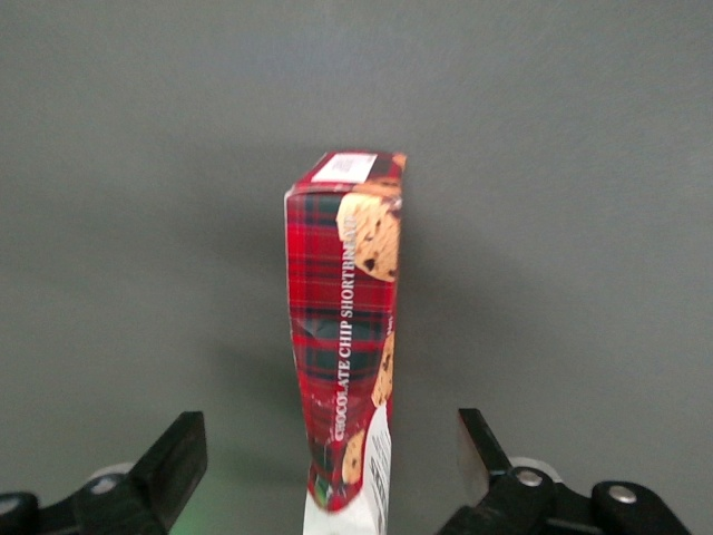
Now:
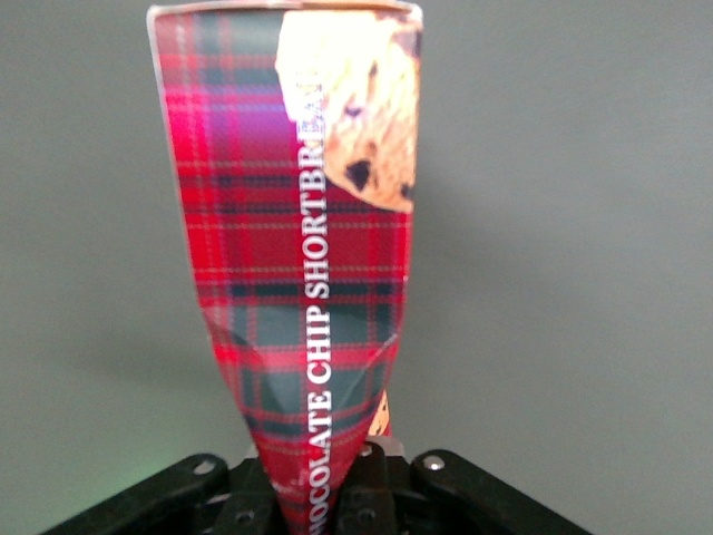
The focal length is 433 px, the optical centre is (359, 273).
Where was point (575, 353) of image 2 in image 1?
[673, 394]
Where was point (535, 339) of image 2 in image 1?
[631, 377]
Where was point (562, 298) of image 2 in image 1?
[663, 336]
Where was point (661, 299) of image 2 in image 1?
out of view
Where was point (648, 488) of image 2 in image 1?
out of view
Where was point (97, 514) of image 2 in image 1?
on the gripper
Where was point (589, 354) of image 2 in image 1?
[688, 396]
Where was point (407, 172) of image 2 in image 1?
moved
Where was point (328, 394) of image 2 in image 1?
moved
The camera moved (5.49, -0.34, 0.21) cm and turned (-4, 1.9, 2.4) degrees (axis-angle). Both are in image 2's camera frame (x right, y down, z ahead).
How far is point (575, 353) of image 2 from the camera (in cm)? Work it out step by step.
Match in image 1: (673, 394)
Lens distortion: small
Without the rotation = (673, 394) rotated by (4, -1.9, -2.4) degrees = (651, 347)
Parallax in x = 651 - 575 = 76 px
Pixels from centre = 651 - 359 = 292 px
Depth = (focal length * move right - pixels from centre * move ahead) / parallax = (433 * 5.49 - 292 * 0.21) / 76 = (2377.17 - 61.32) / 76 = 2315.85 / 76 = 30.5 cm
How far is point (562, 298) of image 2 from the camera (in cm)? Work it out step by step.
Match in image 1: (663, 336)
Lens distortion: small
Without the rotation = (663, 336) rotated by (4, -1.9, -2.4) degrees = (642, 292)
Parallax in x = 642 - 562 = 80 px
Pixels from centre = 642 - 359 = 283 px
Depth = (focal length * move right - pixels from centre * move ahead) / parallax = (433 * 5.49 - 283 * 0.21) / 80 = (2377.17 - 59.43) / 80 = 2317.74 / 80 = 29.0 cm
